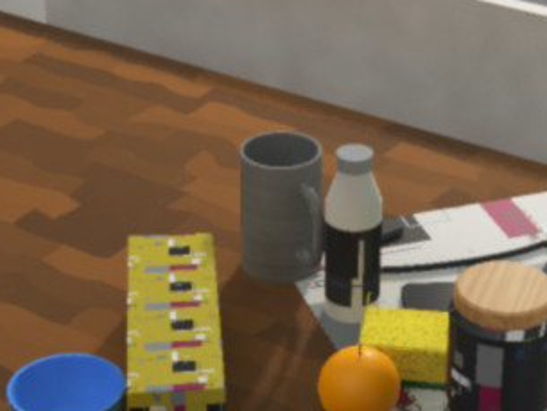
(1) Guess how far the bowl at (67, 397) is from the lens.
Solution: 1.33 meters
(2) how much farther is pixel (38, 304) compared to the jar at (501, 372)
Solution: 0.28 meters
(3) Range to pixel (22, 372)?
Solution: 1.31 meters
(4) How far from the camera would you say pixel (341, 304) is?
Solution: 1.43 meters
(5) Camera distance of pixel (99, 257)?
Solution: 1.53 meters
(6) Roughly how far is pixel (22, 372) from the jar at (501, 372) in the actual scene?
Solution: 0.37 meters
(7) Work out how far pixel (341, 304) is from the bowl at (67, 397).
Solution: 0.24 meters
